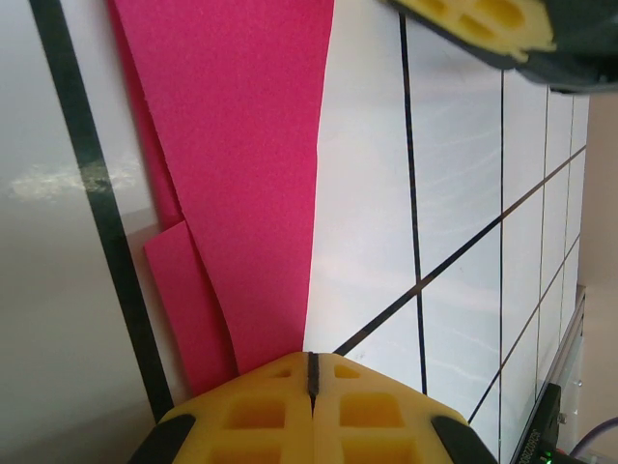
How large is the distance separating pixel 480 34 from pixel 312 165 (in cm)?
4.9

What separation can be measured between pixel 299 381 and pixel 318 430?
17mm

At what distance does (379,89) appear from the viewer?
0.113 m

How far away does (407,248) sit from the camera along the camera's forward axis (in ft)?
0.443

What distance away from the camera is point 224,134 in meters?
0.074

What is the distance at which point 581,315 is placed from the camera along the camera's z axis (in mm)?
521

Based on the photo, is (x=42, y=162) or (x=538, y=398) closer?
(x=42, y=162)

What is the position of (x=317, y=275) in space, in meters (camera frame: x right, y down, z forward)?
(0.003, 0.011, 0.100)

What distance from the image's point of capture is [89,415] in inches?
2.43

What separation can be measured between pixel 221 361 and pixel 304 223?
0.117ft

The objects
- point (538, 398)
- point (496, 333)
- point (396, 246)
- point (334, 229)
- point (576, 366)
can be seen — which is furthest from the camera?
point (576, 366)

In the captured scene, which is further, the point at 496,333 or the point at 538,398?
the point at 538,398

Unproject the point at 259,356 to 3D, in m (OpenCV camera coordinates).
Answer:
(-0.011, 0.027, 0.085)

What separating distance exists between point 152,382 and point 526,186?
25.2 cm

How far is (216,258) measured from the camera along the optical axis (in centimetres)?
7.5

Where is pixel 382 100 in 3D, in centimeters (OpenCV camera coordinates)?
(2.3, -4.0, 11.5)

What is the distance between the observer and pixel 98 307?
6.1 cm

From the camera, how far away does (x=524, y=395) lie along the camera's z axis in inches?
11.92

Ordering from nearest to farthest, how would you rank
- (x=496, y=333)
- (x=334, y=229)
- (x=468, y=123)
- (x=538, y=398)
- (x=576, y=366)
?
(x=334, y=229)
(x=468, y=123)
(x=496, y=333)
(x=538, y=398)
(x=576, y=366)

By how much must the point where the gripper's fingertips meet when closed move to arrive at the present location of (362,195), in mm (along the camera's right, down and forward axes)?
(15, -45, 18)

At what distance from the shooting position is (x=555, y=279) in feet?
1.152

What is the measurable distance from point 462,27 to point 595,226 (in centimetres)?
53.5

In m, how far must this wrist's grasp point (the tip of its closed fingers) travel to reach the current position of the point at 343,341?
0.021

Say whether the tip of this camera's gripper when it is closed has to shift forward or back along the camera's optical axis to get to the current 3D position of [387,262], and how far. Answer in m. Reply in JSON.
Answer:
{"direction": "forward", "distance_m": 0.032}

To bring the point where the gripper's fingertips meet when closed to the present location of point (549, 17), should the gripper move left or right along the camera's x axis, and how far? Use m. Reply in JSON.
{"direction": "right", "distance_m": 0.041}
